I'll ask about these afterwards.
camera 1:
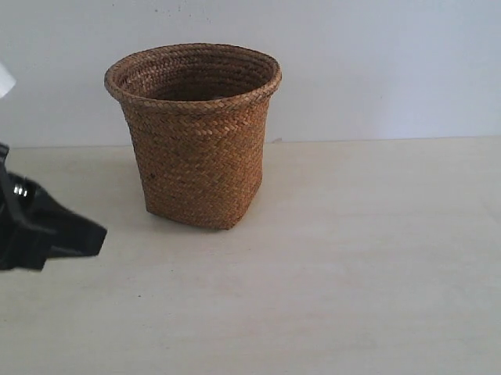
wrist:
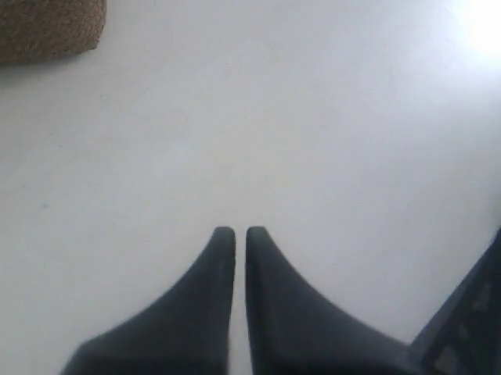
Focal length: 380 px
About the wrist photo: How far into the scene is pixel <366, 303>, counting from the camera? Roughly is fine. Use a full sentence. From where the picture was taken, pixel <366, 303> is about 0.38 meters away.
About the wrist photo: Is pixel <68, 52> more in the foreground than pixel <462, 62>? Yes
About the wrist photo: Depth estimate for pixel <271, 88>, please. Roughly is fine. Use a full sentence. Pixel <271, 88> appears at a camera distance of 0.45 meters.
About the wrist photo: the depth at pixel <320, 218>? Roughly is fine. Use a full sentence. The distance from the camera to pixel <320, 218> comes out to 0.40 meters.
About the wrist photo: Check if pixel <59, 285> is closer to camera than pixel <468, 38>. Yes
